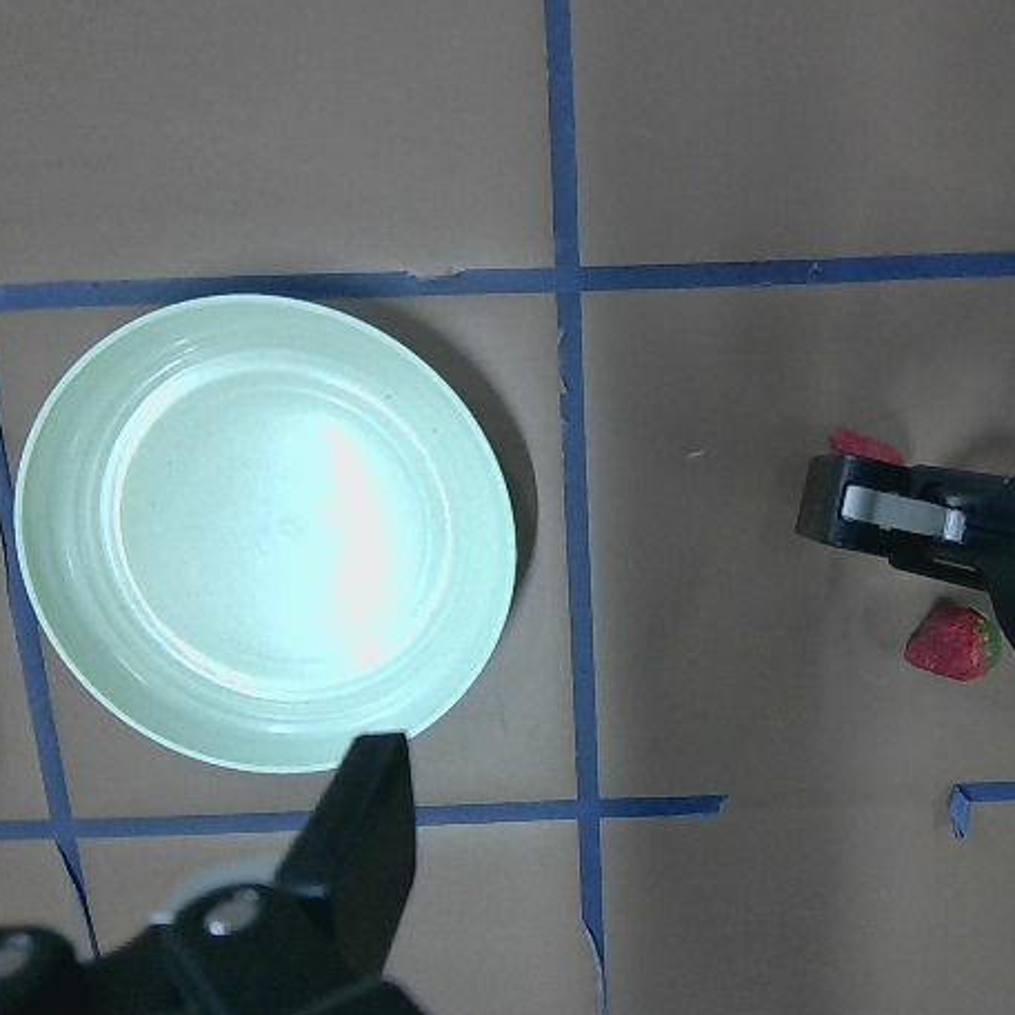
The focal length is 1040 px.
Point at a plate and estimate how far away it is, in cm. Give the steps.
Location: (265, 523)
Opposite edges: (41, 618), (487, 442)
Apparent span = √((487 − 41)² + (618 − 442)²) = 479 px
True span ≈ 19.7 cm
Depth = focal length × true span / apparent span = 1040 × 19.7 / 479 = 42.8 cm
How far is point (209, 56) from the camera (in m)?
0.397
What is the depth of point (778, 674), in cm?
46.5
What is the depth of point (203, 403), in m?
0.423
